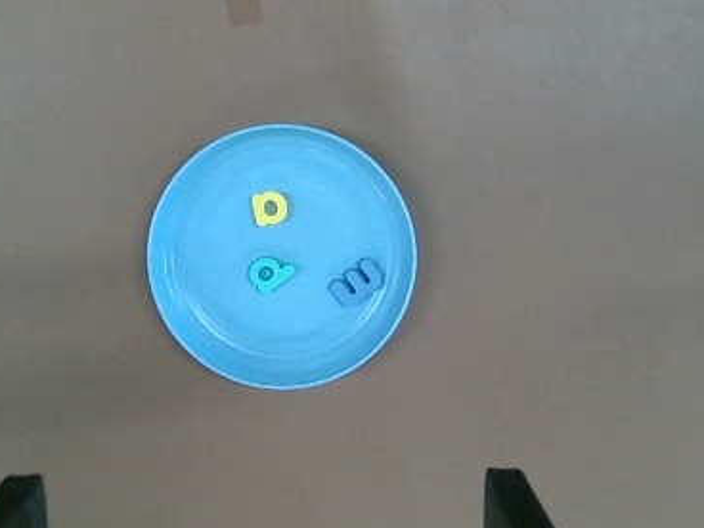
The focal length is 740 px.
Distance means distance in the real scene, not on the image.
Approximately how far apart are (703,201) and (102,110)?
0.462 meters

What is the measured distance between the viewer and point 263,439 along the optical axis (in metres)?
0.596

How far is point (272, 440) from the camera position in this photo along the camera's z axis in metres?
0.596

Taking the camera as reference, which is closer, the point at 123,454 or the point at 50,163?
the point at 50,163

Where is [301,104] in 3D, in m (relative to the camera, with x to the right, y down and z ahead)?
(-0.038, -0.119, 0.546)

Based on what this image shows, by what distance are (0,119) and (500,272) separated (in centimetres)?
39.6

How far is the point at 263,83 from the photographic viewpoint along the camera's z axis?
1.775 feet

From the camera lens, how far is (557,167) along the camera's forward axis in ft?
1.857

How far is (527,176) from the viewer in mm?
566

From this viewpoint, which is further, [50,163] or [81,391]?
[81,391]

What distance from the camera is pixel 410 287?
1.810 ft

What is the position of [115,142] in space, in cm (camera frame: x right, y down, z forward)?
(-17.7, -9.1, 54.3)

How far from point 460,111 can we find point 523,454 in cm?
27.7

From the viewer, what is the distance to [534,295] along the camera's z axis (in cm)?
58.5

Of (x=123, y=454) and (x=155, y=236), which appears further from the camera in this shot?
(x=123, y=454)

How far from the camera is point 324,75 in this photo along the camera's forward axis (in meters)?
0.542

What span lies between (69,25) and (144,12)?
0.056m

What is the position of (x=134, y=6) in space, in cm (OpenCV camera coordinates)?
(-16.0, -18.9, 52.4)

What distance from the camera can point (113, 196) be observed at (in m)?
0.551

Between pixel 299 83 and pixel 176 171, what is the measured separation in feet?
0.372

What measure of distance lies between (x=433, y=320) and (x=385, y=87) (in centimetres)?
18.3
